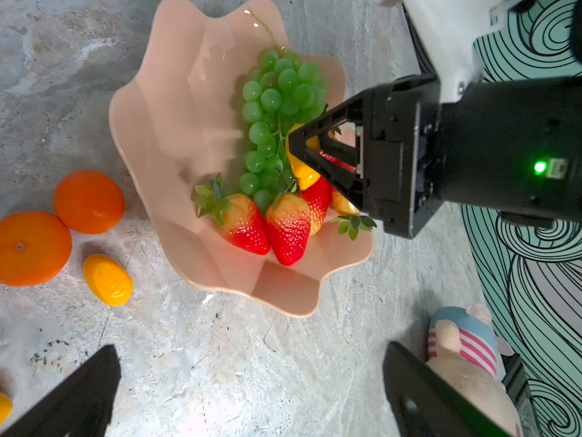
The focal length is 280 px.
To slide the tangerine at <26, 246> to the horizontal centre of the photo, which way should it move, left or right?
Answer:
Right
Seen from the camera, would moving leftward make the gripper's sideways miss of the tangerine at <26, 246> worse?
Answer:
No
